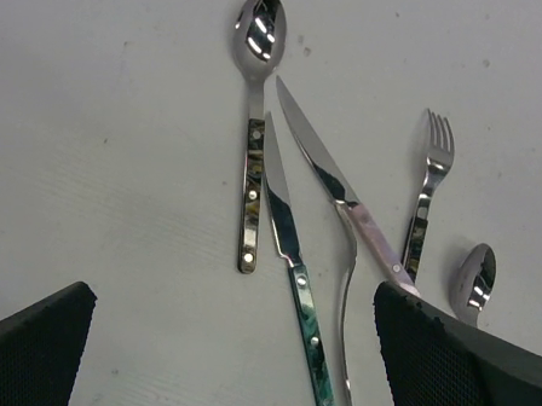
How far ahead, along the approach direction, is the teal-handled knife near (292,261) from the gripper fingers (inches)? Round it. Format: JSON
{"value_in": 6}
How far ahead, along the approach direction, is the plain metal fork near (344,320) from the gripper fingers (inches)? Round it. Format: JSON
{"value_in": 5}
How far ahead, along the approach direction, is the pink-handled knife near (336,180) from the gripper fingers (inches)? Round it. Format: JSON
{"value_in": 8}
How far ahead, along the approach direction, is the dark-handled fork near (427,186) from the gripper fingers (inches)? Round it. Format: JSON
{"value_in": 8}
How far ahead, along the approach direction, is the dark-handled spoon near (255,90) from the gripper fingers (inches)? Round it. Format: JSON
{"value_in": 10}
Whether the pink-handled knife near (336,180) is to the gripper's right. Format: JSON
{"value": true}
